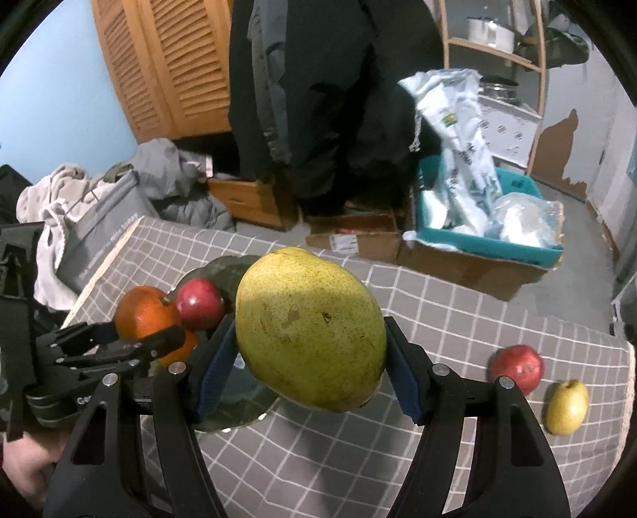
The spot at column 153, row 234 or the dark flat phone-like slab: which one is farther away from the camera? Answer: I can't see the dark flat phone-like slab here.
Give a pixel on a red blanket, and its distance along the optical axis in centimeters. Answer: I don't see the red blanket anywhere in the frame.
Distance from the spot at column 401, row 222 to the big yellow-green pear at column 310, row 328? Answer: ~71.5 cm
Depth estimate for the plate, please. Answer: ~36.3 cm
